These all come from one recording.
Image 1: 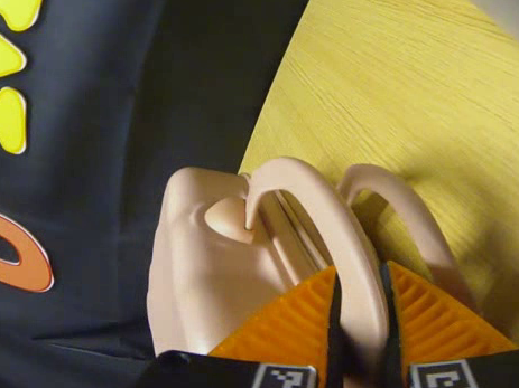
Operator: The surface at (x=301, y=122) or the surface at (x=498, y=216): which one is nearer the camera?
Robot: Comparing how far the surface at (x=301, y=122) and the surface at (x=498, y=216) are from the camera, the nearer is the surface at (x=498, y=216).
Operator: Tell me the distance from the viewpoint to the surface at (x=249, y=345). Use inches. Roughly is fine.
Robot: The depth at the surface at (x=249, y=345) is 4 inches.
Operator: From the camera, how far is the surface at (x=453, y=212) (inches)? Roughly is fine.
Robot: The z-distance from the camera to the surface at (x=453, y=212) is 8 inches.
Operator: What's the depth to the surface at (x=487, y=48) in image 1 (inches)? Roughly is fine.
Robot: Along the camera's viewing axis, the surface at (x=487, y=48) in image 1 is 7 inches out.
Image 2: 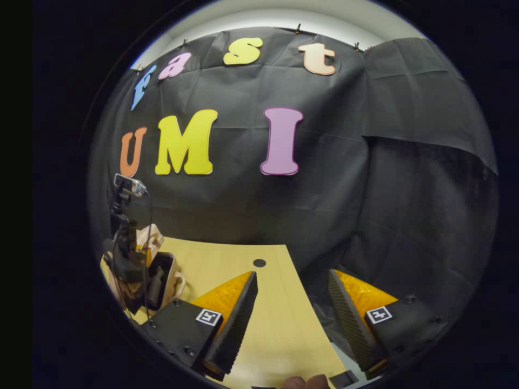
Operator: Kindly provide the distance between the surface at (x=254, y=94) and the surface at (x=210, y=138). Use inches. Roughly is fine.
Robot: Measured point to point, the surface at (x=254, y=94) and the surface at (x=210, y=138) are 12 inches apart.
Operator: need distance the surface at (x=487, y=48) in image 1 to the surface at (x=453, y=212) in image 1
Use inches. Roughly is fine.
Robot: distance from the surface at (x=487, y=48) in image 1 to the surface at (x=453, y=212) in image 1 is roughly 5 inches
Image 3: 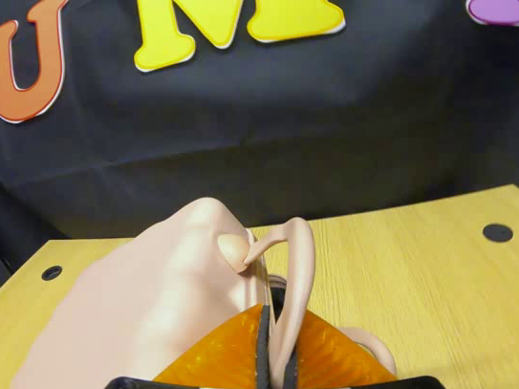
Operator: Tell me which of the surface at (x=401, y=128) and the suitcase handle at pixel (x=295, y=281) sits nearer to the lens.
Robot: Of the surface at (x=401, y=128) and the suitcase handle at pixel (x=295, y=281), the lower depth value goes to the suitcase handle at pixel (x=295, y=281).
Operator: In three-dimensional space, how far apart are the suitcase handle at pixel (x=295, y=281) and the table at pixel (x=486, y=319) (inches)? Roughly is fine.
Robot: Measured point to point, the suitcase handle at pixel (x=295, y=281) and the table at pixel (x=486, y=319) are 12 inches apart.
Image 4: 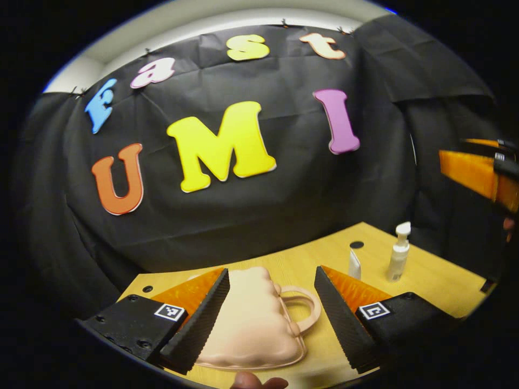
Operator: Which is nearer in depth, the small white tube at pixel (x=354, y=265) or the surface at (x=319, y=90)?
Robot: The nearer to the camera, of the small white tube at pixel (x=354, y=265) and the surface at (x=319, y=90), is the small white tube at pixel (x=354, y=265).
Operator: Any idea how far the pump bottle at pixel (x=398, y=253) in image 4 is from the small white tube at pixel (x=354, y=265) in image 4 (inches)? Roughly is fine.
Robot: As the crow flies, the pump bottle at pixel (x=398, y=253) in image 4 to the small white tube at pixel (x=354, y=265) in image 4 is 5 inches.
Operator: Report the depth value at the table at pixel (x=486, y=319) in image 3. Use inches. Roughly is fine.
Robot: Seen from the camera, the table at pixel (x=486, y=319) in image 3 lies at a depth of 10 inches.
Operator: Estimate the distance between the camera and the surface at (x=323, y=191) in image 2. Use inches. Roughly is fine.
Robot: The surface at (x=323, y=191) in image 2 sits 31 inches from the camera.
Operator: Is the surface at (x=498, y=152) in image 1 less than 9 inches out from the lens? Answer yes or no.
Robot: Yes
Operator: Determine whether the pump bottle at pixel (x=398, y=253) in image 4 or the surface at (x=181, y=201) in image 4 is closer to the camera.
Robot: Of the pump bottle at pixel (x=398, y=253) in image 4 and the surface at (x=181, y=201) in image 4, the lower depth value goes to the pump bottle at pixel (x=398, y=253) in image 4.
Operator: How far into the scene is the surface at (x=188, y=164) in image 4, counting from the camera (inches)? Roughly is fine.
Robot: The surface at (x=188, y=164) in image 4 lies at roughly 21 inches from the camera.
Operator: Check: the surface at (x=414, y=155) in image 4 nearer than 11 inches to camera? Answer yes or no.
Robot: No
